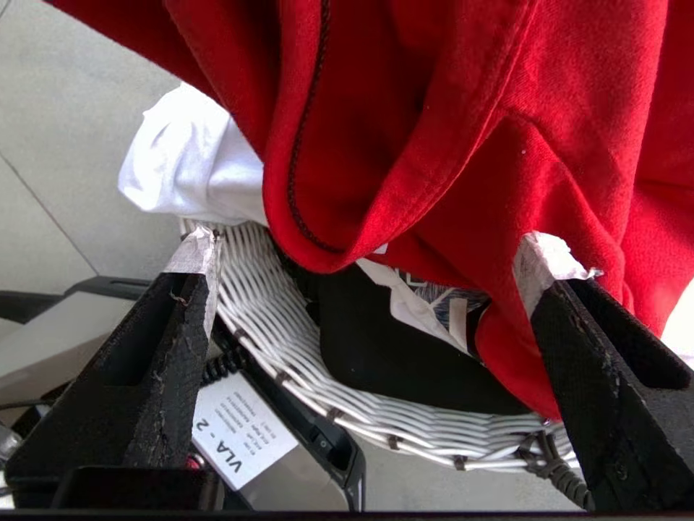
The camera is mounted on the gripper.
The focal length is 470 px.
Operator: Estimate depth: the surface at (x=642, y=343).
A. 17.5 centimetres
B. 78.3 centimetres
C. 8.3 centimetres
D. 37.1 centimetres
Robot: C.
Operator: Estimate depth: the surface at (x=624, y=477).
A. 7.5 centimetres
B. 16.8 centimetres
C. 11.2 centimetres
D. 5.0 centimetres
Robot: A.
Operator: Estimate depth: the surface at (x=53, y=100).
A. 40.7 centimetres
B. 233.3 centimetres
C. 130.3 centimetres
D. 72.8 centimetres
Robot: D.
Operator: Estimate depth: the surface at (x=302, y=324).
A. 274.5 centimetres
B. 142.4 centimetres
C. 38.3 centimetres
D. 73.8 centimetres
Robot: C.
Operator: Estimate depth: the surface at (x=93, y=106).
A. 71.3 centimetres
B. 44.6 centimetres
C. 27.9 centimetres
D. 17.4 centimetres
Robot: A.
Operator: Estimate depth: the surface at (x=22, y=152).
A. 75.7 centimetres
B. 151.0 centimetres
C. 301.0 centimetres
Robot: A.
